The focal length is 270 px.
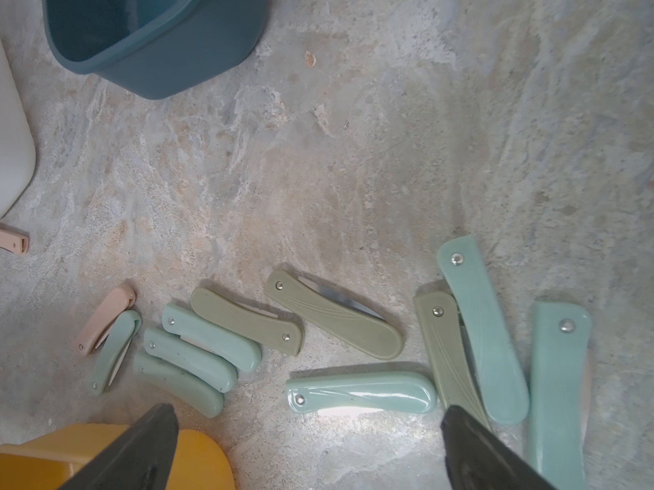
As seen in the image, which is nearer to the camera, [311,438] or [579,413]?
[579,413]

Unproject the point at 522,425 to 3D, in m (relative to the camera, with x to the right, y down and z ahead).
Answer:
(0.106, 0.092, 0.154)

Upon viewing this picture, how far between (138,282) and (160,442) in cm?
21.8

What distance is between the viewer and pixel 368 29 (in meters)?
0.190

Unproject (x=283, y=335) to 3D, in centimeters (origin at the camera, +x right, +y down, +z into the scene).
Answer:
(-3.2, 6.1, 19.4)

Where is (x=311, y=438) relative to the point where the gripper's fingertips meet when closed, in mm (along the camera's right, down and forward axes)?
(-5, 76, 100)

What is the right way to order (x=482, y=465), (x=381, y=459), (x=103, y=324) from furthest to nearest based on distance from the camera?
(x=103, y=324), (x=381, y=459), (x=482, y=465)

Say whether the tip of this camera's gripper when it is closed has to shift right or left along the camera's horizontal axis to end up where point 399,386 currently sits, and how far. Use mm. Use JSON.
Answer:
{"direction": "right", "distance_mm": 50}

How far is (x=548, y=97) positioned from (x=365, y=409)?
7.85 inches

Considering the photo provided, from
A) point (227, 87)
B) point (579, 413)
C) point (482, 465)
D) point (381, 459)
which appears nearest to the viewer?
point (482, 465)

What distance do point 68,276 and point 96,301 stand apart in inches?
2.12

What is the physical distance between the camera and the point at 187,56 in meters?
0.190

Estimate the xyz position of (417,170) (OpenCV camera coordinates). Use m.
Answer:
(0.055, -0.042, 0.178)

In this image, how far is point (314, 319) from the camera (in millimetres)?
187

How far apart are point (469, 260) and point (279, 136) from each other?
150 millimetres

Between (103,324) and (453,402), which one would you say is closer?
(453,402)

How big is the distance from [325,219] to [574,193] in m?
0.136

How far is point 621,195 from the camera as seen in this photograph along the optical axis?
0.149m

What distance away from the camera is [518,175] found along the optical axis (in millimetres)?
162

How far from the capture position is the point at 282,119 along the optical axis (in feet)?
0.682

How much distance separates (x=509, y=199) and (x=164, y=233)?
26.2cm

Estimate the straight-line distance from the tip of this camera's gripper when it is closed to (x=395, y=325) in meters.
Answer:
0.099

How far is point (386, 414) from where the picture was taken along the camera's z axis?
0.178 meters

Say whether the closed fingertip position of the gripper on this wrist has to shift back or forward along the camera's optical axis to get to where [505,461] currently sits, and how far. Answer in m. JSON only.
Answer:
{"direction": "back", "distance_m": 0.024}

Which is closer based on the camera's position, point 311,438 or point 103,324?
point 311,438

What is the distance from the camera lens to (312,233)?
198 mm

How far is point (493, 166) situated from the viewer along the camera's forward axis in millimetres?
166
